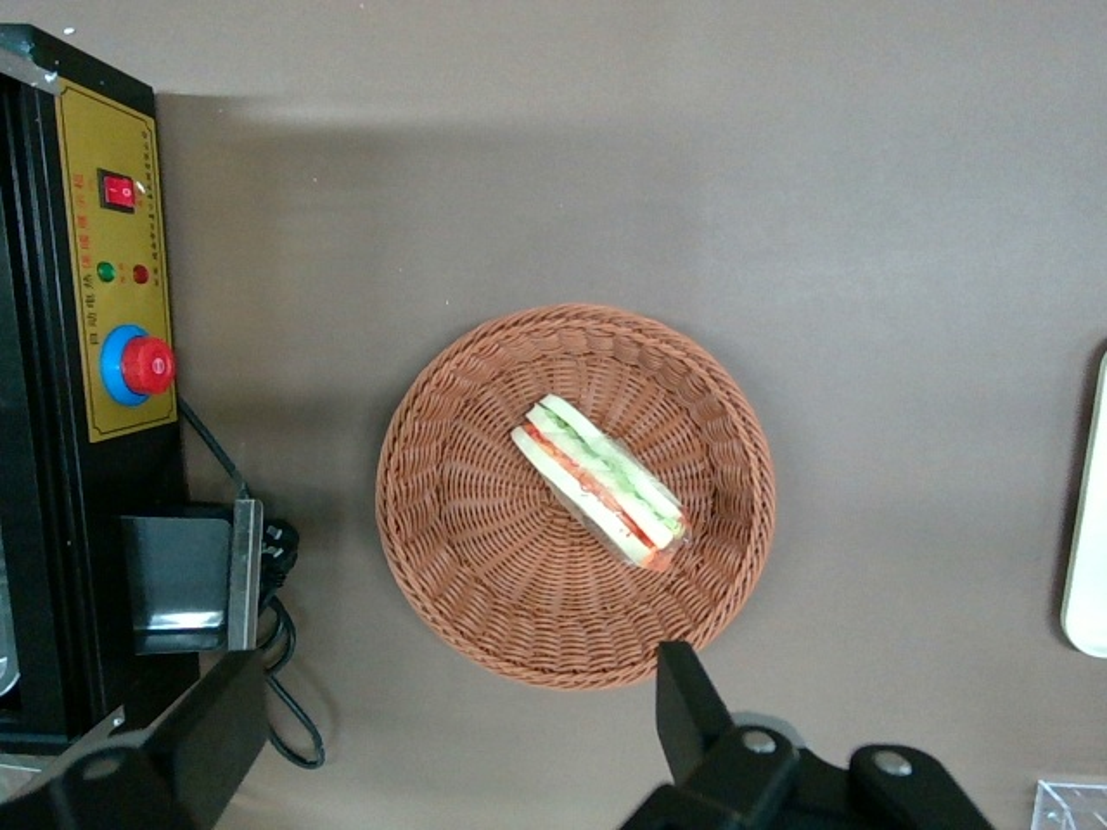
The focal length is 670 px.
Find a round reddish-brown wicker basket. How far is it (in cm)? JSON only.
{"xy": [502, 571], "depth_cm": 54.8}
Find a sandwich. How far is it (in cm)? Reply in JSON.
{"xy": [597, 479], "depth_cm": 44.9}
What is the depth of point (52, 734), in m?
0.453
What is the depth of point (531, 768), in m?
0.592
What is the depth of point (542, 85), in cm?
49.7
